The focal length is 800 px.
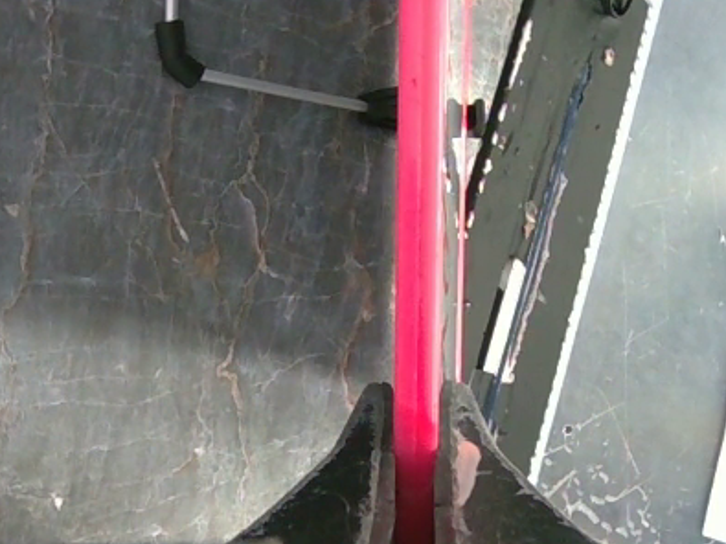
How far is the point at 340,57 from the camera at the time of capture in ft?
1.223

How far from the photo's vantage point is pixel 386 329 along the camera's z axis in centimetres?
40.1

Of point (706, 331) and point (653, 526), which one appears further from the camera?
point (706, 331)

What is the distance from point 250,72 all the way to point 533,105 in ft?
0.653

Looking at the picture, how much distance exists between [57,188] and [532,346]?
295mm

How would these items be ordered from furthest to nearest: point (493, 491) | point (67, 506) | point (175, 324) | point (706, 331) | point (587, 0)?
point (706, 331) → point (587, 0) → point (175, 324) → point (67, 506) → point (493, 491)

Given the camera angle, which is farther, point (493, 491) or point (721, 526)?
point (721, 526)

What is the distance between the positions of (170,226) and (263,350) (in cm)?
6.9

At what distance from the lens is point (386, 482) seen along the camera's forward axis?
3.94 inches

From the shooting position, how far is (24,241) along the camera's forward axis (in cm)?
28.4

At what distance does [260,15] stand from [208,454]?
0.186 meters

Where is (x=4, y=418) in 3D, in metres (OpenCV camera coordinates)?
(-0.123, 0.051, 0.282)

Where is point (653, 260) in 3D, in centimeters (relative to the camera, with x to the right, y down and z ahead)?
(21.7, -0.9, 57.8)

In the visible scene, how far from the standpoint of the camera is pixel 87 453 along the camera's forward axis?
0.301 metres

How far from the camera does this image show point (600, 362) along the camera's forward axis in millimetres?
535

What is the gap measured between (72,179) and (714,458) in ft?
1.945

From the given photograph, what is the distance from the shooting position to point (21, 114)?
28.1 cm

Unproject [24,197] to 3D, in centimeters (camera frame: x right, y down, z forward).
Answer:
(-11.5, -2.5, 28.3)

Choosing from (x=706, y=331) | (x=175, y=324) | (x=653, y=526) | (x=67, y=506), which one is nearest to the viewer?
(x=67, y=506)

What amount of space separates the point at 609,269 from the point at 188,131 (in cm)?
32.6

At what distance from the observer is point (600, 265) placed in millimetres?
528

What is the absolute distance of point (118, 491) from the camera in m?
0.310

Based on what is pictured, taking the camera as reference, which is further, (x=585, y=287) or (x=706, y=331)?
(x=706, y=331)
